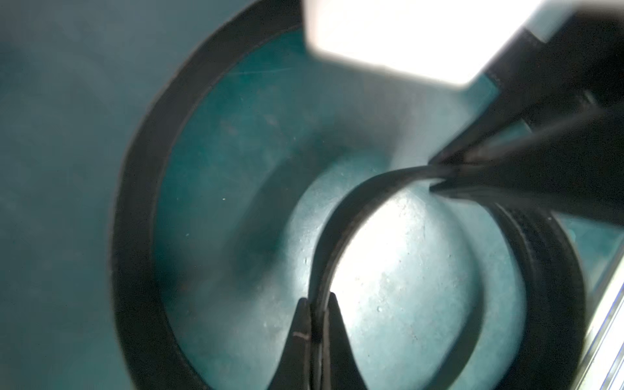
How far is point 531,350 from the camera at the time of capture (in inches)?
6.00

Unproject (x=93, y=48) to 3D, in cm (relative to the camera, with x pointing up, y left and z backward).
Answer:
(7.0, 11.4, -11.4)

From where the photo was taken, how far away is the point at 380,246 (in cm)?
14.3

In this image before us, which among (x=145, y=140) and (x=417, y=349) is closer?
(x=145, y=140)

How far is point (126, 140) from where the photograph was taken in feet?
0.385

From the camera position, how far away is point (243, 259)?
12.9cm

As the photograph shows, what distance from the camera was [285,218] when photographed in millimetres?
133

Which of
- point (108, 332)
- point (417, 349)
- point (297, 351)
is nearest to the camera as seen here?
point (297, 351)

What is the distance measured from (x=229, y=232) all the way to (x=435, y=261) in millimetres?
137

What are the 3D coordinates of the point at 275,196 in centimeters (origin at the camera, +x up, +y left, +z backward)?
(-0.3, 2.1, -13.2)

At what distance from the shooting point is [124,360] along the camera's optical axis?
0.385ft

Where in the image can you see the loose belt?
[329, 236]

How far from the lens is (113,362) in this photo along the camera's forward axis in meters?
0.118

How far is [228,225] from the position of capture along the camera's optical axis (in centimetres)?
12.7

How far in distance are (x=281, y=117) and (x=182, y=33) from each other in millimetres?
68

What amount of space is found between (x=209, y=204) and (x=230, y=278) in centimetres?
4.2

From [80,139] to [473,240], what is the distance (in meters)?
0.247

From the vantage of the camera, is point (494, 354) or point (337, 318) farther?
point (494, 354)
